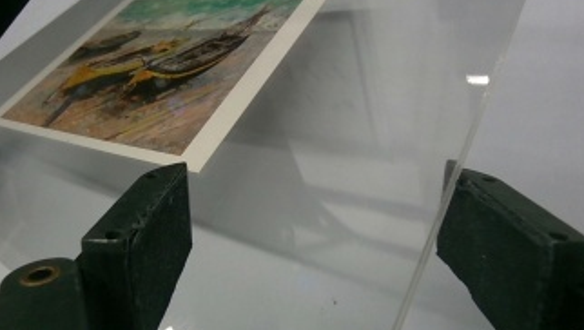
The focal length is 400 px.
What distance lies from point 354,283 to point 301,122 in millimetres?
79

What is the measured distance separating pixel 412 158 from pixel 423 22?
0.069 meters

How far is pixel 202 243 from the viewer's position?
180mm

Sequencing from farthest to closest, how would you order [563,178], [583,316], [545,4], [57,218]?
[57,218], [545,4], [563,178], [583,316]

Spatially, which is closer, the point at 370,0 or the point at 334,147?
the point at 334,147

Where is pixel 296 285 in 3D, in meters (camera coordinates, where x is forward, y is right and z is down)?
(0.150, 0.002, 0.046)

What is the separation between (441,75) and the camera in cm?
16.3

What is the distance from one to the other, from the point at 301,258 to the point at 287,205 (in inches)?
0.96

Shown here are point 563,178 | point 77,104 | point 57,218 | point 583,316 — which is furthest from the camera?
point 57,218

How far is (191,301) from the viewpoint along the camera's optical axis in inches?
6.61

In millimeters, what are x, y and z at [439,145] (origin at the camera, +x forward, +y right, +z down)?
(149, 55, -7)

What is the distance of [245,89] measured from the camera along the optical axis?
0.155m

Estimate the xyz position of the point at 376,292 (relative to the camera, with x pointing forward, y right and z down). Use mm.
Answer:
(135, 29, 44)

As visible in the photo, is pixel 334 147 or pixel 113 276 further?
pixel 334 147

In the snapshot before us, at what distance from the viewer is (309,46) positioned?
20.7 cm

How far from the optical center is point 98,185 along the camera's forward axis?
0.237m

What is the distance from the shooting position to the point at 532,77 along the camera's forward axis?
0.476ft

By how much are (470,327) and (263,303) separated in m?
0.073

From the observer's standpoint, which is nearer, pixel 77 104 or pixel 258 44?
pixel 258 44

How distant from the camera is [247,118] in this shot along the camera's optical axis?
20.4 cm

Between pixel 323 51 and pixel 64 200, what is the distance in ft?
0.609

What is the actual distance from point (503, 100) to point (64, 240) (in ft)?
0.778

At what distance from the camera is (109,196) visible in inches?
8.94
